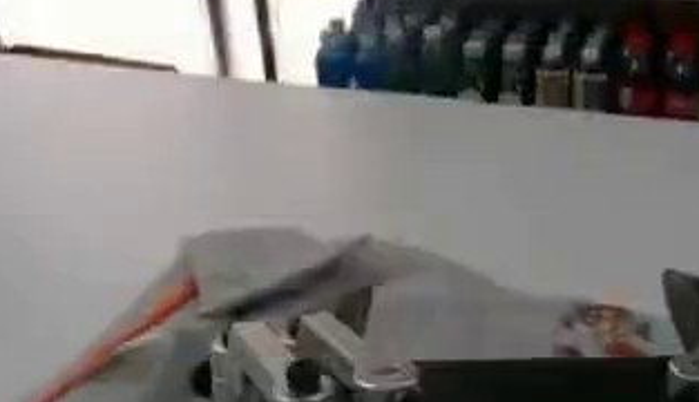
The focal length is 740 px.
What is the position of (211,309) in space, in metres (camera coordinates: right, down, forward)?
(-0.054, 0.044, 0.327)

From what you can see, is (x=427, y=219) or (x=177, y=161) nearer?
(x=427, y=219)

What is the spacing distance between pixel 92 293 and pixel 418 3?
4.013 feet

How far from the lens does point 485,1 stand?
1.443m

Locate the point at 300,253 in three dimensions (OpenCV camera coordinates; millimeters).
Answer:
(-20, 23, 342)

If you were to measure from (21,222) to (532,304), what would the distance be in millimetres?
278

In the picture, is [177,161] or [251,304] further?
[177,161]

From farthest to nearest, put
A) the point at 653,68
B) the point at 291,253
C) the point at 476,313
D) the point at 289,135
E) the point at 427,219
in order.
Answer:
the point at 653,68, the point at 289,135, the point at 427,219, the point at 291,253, the point at 476,313

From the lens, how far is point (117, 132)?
52.5 cm

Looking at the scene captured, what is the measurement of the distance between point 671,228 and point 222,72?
208.3cm

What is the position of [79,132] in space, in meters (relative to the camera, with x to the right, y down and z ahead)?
(-0.173, -0.046, 0.531)

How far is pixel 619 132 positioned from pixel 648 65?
31.09 inches

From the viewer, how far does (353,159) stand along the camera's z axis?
0.453 meters

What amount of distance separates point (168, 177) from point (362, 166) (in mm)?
112

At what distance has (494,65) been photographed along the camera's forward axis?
130.1 cm

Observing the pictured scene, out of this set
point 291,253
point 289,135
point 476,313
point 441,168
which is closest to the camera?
point 476,313

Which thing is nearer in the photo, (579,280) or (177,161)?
(579,280)

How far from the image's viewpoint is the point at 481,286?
31.3cm

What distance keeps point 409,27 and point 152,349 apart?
3.751 feet

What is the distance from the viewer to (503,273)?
33.4 cm

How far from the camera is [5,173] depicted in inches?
19.22

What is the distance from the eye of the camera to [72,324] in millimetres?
344

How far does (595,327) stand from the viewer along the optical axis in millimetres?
284
